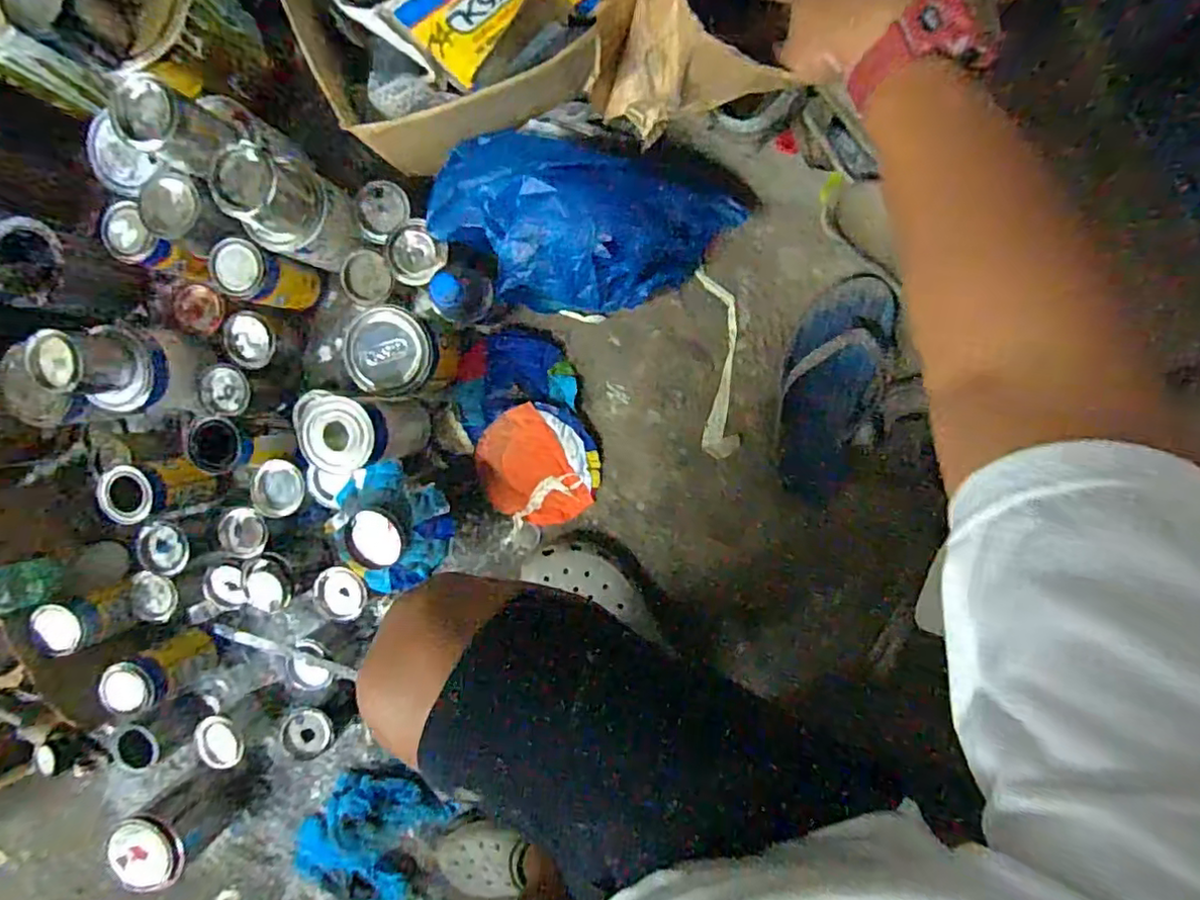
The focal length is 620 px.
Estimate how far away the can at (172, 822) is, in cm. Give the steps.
Endpoints: (244, 765), (126, 890)
Real size ~ 24.2 cm
Size in the image = sqrt((244 - 126)**2 + (890 - 765)**2) = 172 px
Depth = focal length * real size / size in the image = 620 * 24.2 / 172 = 87.2 cm
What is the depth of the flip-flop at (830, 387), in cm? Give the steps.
Endpoints: (869, 273), (794, 495)
Real size ~ 29.5 cm
Size in the image = sqrt((869 - 794)**2 + (495 - 273)**2) = 234 px
Depth = focal length * real size / size in the image = 620 * 29.5 / 234 = 78.2 cm
